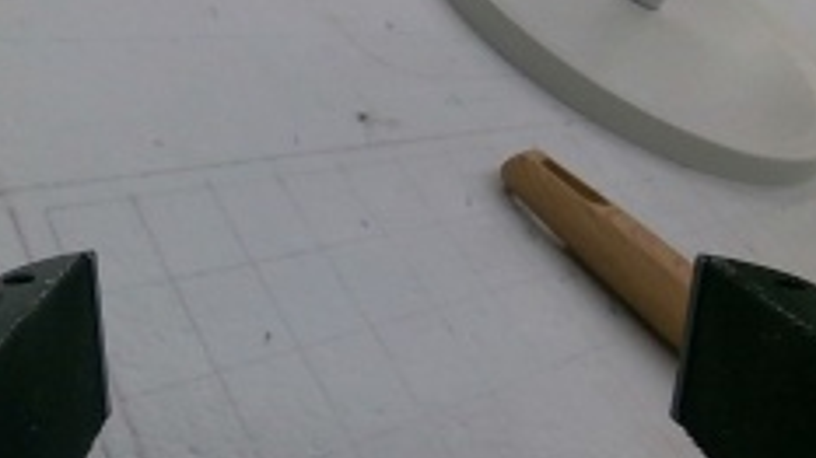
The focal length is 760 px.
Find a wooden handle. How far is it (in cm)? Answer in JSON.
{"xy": [625, 253], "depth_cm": 20.7}
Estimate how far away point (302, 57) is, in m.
0.237
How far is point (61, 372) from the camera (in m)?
0.084
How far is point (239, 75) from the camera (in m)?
0.220
